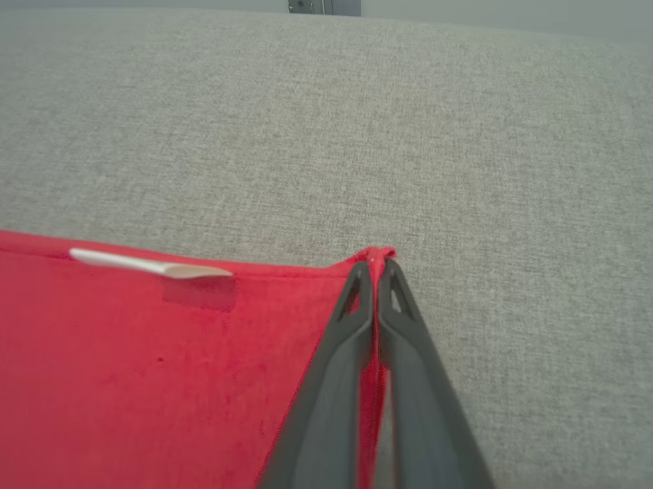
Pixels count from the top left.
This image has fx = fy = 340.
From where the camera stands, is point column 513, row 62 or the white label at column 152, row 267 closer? the white label at column 152, row 267
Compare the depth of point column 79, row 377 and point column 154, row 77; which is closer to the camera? point column 79, row 377
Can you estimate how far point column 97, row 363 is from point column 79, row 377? about 0.7 centimetres
